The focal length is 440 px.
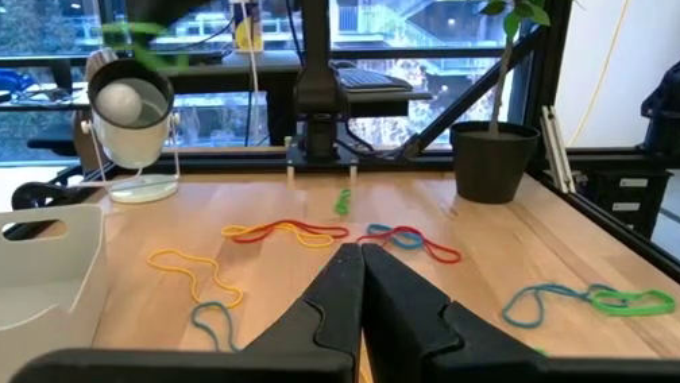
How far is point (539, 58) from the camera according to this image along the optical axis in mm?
701

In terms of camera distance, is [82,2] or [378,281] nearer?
[378,281]

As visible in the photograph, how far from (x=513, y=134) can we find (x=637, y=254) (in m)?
0.233

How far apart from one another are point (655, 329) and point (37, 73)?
9.104 feet

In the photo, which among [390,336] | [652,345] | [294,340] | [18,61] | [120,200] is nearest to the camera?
[294,340]

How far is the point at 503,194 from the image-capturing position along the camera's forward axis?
63.2cm

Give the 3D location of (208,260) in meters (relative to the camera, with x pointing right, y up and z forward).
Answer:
(-0.146, -0.077, 0.474)

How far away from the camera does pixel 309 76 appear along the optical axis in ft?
2.254

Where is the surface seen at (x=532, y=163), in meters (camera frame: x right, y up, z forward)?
(0.321, 0.046, 0.753)

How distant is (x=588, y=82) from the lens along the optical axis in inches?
110.20

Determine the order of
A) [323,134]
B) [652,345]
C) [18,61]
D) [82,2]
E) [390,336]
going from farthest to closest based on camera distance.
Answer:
[82,2], [18,61], [323,134], [652,345], [390,336]

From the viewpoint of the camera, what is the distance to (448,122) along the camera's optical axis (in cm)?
74.0

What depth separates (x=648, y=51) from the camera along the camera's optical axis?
2.744m

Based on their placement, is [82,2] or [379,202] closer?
[379,202]

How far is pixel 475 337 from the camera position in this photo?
6.3 centimetres

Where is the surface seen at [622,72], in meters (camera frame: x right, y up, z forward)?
(1.731, 0.735, 2.776)

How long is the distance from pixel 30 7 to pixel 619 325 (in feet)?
11.769

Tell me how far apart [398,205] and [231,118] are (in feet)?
8.196

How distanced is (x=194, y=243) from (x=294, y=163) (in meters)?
0.273

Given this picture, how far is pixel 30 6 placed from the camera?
2764mm

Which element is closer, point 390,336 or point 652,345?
point 390,336

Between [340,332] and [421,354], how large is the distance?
12 mm

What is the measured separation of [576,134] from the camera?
276.2 cm
